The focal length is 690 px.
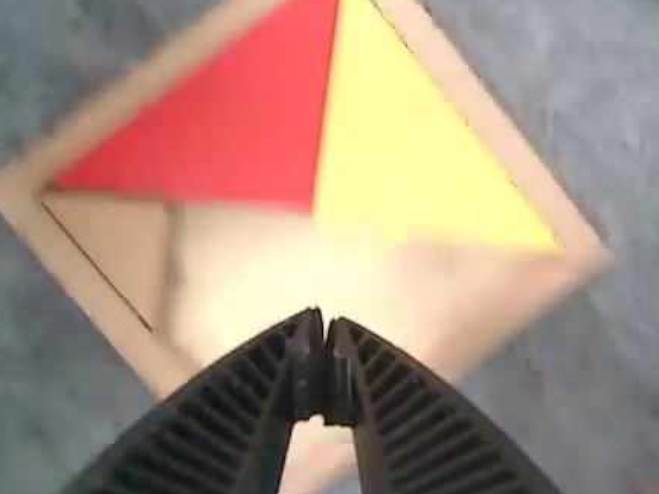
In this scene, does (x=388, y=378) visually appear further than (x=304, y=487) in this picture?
No

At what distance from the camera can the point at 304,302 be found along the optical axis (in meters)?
0.196

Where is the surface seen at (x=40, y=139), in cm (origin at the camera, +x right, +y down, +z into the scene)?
(-7.8, -2.9, 19.3)

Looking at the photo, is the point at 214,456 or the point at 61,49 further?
the point at 61,49

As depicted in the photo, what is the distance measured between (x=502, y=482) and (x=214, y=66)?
135 millimetres

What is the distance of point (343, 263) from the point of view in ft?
0.642

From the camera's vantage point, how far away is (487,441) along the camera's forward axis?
3.74 inches

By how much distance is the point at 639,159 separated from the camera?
0.199m

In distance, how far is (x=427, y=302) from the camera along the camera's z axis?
19.7 centimetres

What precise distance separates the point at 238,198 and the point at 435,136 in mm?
56

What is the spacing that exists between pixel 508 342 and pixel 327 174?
73mm

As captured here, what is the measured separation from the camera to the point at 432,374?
11.2 centimetres

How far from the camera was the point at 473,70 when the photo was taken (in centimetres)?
19.6

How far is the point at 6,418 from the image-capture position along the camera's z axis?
0.647 ft

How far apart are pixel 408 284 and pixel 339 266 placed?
2.0cm

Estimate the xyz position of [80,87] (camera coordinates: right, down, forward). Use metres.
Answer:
(-0.068, -0.044, 0.192)

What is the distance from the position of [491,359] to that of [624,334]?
41 mm

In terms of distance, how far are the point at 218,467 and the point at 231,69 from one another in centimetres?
12.1

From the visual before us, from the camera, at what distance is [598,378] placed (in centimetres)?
20.3

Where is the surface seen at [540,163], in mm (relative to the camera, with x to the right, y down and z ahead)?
(59, -23, 189)
